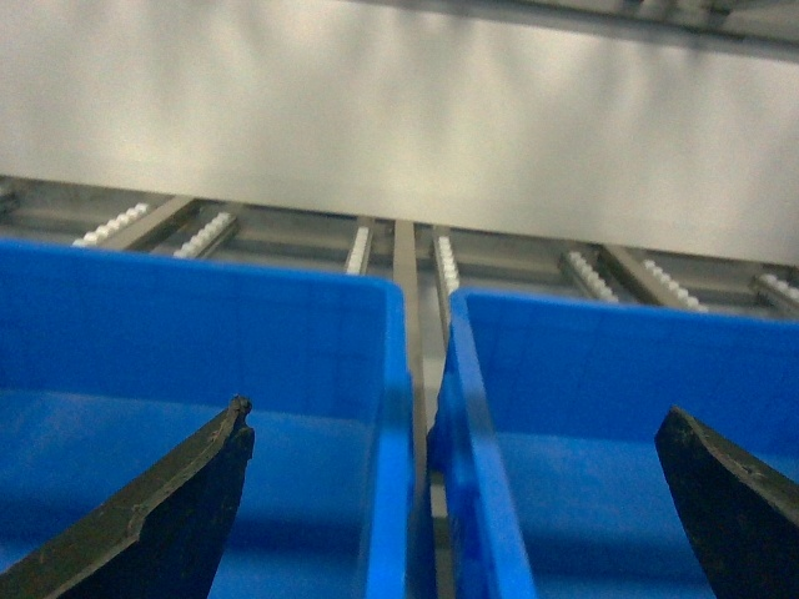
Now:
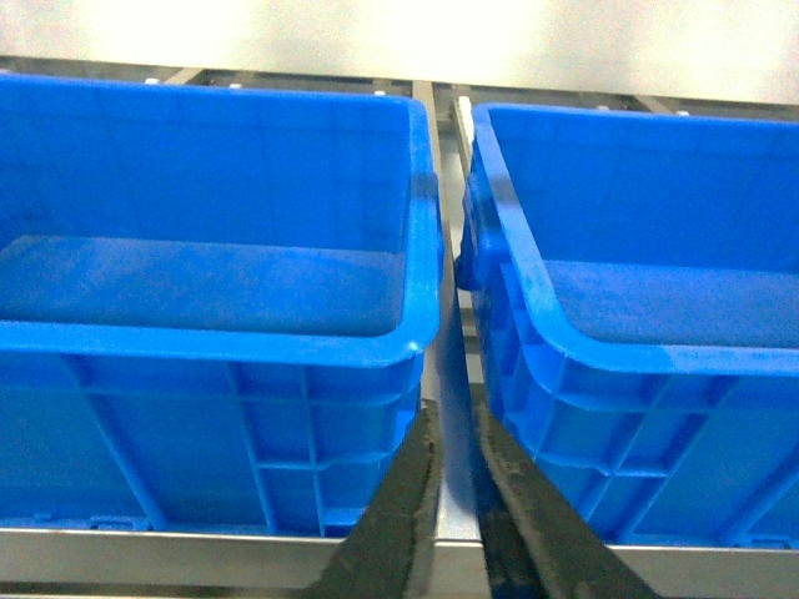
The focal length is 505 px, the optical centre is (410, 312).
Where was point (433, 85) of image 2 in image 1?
[415, 225]
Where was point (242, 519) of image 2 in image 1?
out of view
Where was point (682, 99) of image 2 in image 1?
[648, 250]
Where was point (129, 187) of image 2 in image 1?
[94, 346]
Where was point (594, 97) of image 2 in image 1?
[567, 244]
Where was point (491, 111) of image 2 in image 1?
[468, 298]
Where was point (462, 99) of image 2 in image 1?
[442, 239]
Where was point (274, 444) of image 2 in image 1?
out of view
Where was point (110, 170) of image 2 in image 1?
[76, 329]
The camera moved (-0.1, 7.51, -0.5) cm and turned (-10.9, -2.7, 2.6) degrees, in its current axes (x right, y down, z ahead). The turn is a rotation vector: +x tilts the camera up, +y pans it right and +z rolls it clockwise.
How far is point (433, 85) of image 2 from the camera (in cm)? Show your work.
In image 1: (415, 225)
Lens distortion: small
Corrected for the turn = (415, 225) rotated by (10.9, 2.7, -2.6) degrees = (433, 121)
Parallax in y = 121 − 85 = 36 px
Pixels from centre = 121 − 312 = -191 px
Depth = (focal length × move down − pixels from centre × move ahead) / parallax = (505 × 7.51 − (-191) × (-0.5)) / 36 = (3792.55 − 95.5) / 36 = 3697.05 / 36 = 102.7 cm
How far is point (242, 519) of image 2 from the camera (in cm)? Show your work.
In image 1: out of view, so can't triangulate
Depth ≈ 27.6 cm
